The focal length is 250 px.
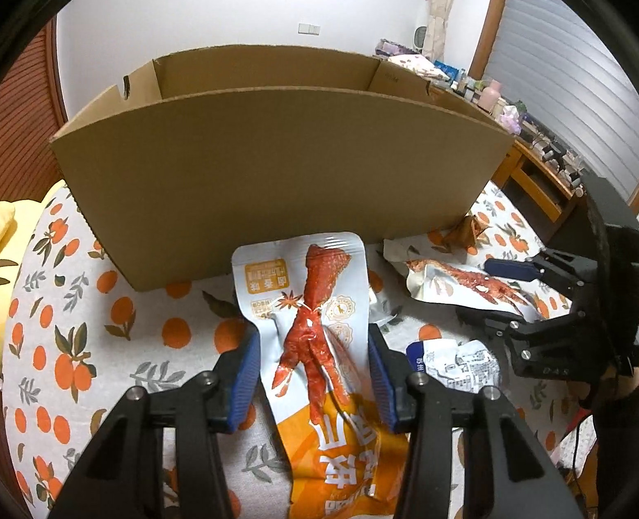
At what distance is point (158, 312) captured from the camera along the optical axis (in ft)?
0.46

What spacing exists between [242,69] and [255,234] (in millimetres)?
239

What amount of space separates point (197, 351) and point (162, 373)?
0.03 m

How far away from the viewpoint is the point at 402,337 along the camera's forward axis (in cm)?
16.1

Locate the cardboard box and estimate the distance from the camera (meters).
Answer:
(276,177), 0.116 meters

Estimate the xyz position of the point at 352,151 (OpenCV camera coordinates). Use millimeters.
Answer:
(17, -54, 119)

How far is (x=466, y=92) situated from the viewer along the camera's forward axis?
1.26 meters

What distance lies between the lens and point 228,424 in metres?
0.06

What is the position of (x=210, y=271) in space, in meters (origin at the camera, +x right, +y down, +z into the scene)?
(-0.073, 0.008, 0.158)

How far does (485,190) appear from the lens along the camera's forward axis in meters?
0.33

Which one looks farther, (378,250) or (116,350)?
(378,250)

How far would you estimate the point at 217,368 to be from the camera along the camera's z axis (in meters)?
0.08

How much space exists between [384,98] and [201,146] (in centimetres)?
8.2

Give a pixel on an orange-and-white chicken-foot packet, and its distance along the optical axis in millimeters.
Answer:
(317, 304), 125 millimeters

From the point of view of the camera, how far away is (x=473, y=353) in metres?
0.15

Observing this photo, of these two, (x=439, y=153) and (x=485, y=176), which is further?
(x=485, y=176)

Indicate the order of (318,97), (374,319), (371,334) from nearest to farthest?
(318,97)
(371,334)
(374,319)

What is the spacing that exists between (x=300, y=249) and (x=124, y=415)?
0.364ft

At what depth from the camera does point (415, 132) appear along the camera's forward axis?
0.389ft
